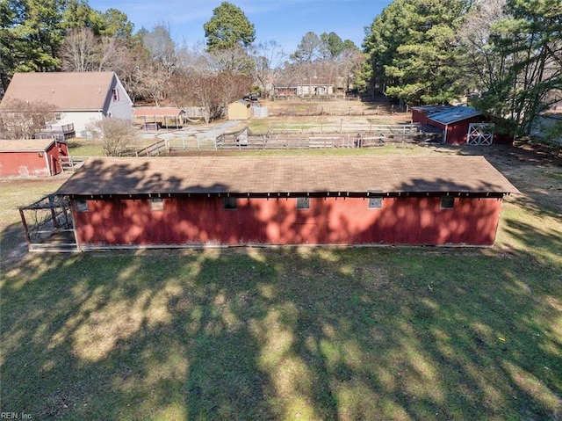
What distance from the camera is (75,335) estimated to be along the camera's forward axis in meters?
9.13

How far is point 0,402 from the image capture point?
23.9ft

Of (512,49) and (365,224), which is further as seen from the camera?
(512,49)

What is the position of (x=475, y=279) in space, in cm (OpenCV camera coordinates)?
(624, 220, 1151)

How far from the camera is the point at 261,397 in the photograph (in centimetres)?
728

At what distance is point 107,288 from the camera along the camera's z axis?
1120 cm

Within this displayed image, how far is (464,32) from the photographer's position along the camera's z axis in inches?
1401

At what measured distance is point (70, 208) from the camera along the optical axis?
13398mm

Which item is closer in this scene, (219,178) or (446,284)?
(446,284)

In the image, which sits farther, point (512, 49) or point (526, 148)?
point (526, 148)

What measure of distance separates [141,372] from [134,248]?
6671 mm

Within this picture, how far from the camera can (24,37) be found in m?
46.1

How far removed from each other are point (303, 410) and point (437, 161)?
11.3 m

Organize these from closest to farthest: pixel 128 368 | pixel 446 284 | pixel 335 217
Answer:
pixel 128 368 < pixel 446 284 < pixel 335 217

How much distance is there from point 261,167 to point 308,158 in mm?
2175

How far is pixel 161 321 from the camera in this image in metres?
9.67

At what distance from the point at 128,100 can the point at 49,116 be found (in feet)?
52.3

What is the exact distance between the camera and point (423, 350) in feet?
27.9

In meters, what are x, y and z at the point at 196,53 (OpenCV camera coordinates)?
(-18.35, -34.03, 77.62)

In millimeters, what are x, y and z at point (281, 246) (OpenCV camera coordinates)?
(17, 1382, 13758)

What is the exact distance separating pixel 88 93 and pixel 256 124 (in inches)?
788

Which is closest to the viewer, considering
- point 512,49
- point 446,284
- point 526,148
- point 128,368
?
point 128,368

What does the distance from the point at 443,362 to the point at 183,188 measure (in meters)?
9.65
